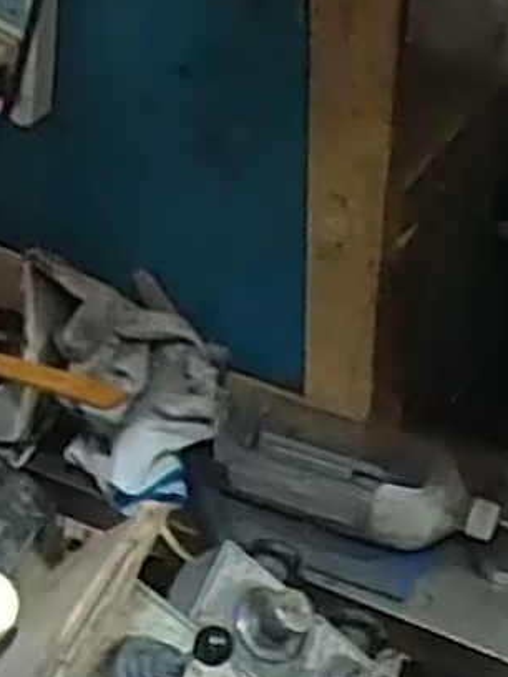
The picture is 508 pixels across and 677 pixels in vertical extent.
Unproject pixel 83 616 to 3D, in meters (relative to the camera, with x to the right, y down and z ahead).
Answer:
(-0.085, 0.140, 0.547)

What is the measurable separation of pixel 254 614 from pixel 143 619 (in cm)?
8.7

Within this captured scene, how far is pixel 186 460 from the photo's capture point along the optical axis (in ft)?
2.951

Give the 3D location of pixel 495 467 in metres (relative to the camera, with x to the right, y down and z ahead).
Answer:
(0.211, 0.112, 0.933)

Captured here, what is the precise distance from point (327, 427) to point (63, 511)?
9.82 inches

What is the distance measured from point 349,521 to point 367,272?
202mm

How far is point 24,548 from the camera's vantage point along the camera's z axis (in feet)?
2.953

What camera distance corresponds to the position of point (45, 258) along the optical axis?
3.128 feet

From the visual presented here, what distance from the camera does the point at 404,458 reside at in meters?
0.898

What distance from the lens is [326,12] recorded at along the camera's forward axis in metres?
0.729

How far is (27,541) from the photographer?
907 millimetres

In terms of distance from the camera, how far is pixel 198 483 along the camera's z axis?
90.1 centimetres

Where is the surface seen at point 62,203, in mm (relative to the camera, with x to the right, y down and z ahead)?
(-157, -109, 935)

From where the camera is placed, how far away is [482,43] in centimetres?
68.0

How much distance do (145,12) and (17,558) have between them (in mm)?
430

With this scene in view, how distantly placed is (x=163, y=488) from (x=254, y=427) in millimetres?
109

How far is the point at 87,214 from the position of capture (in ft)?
3.094
